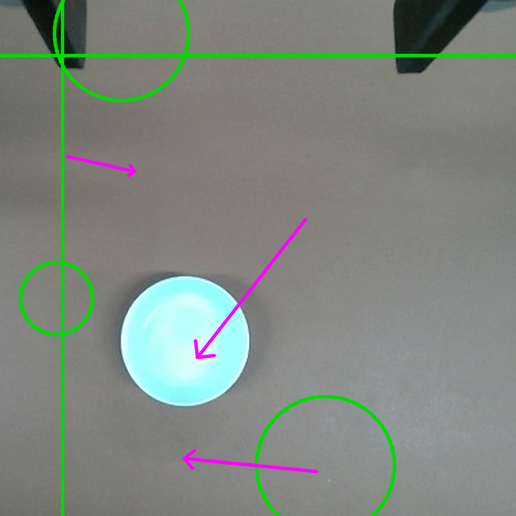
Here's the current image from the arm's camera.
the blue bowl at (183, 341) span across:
0.13 meters
